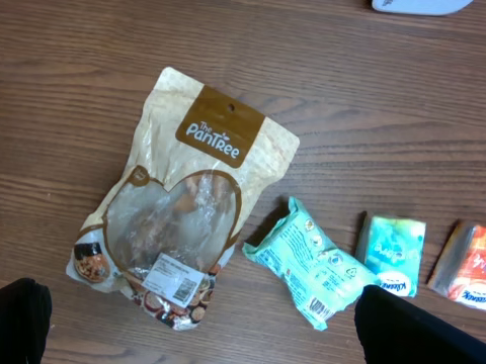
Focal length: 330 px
If this image were rotated 180 degrees, which side of the gripper would the teal packet at 325,277 be on, left or right?
1: left 2: right
Answer:
1
Is the right half of the image free of the teal packet at 325,277?
1: no 2: yes
Answer:
1
